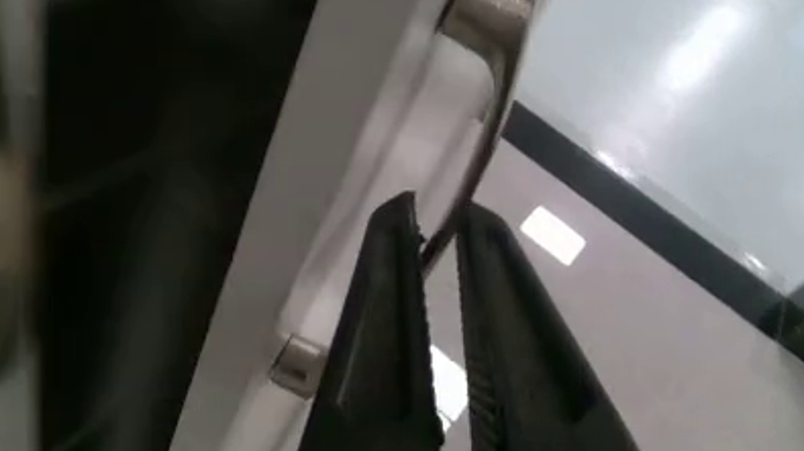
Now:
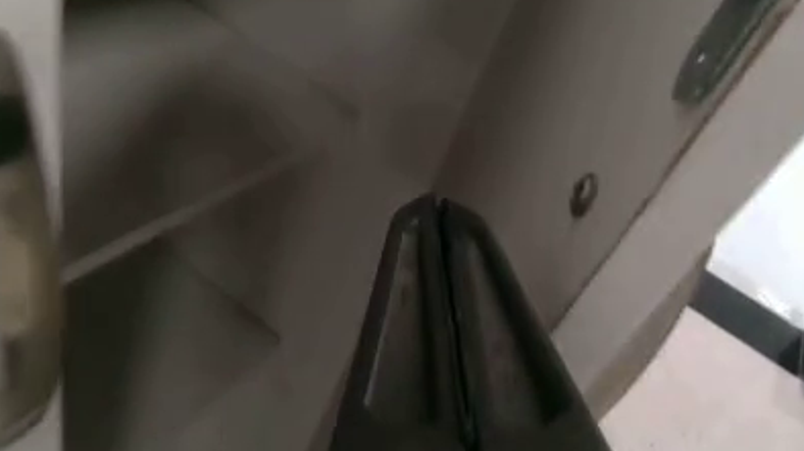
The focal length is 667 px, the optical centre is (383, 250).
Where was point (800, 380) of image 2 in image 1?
[778, 345]
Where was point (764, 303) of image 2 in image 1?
[748, 266]
